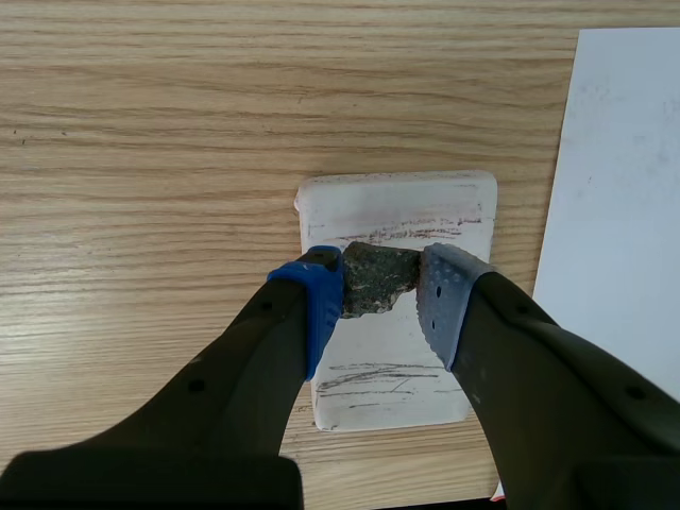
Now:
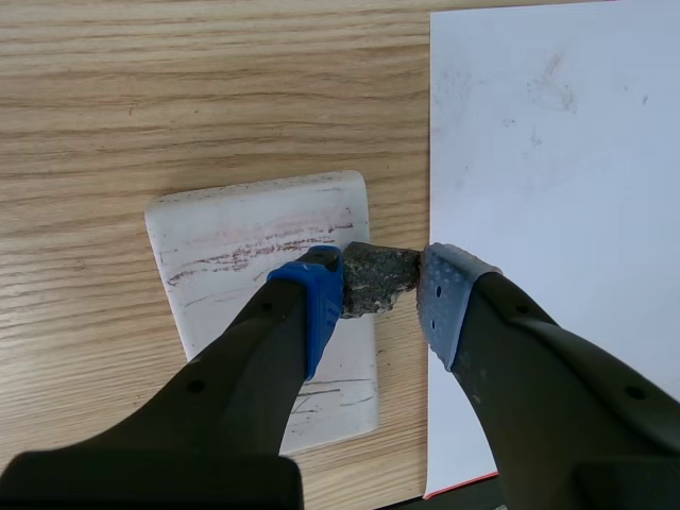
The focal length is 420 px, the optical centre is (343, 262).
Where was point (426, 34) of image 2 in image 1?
[572, 49]
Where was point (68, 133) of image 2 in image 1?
[246, 115]
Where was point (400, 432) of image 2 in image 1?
[479, 430]
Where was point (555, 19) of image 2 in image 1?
out of view
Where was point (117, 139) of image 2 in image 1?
[284, 123]
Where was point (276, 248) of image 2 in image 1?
[409, 234]
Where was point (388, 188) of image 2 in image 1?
[511, 191]
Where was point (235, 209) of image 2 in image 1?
[380, 194]
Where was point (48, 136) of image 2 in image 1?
[229, 116]
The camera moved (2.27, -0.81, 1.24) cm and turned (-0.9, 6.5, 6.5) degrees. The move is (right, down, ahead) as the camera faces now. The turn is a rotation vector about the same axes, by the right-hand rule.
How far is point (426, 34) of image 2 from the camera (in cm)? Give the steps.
Match in image 1: (572, 49)
Lens distortion: small
With the camera's turn undone = (572, 49) rotated by (0.9, -6.5, -6.5) degrees = (491, 30)
Disparity in x = 491 - 426 = 65 px
Pixels from centre = 491 - 343 = 148 px
Depth = (focal length * move right - pixels from centre * move ahead) / disparity = (420 * 2.27 - 148 * 1.24) / 65 = (953.4 - 183.52) / 65 = 769.88 / 65 = 11.8 cm
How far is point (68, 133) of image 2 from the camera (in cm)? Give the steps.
Match in image 1: (246, 115)
Lens distortion: small
With the camera's turn undone = (246, 115) rotated by (0.9, -6.5, -6.5) degrees = (176, 117)
Disparity in x = 176 - 68 = 108 px
Pixels from centre = 176 - 343 = -167 px
Depth = (focal length * move right - pixels from centre * move ahead) / disparity = (420 * 2.27 - (-167) * 1.24) / 108 = (953.4 - (-207.08)) / 108 = 1160.48 / 108 = 10.7 cm
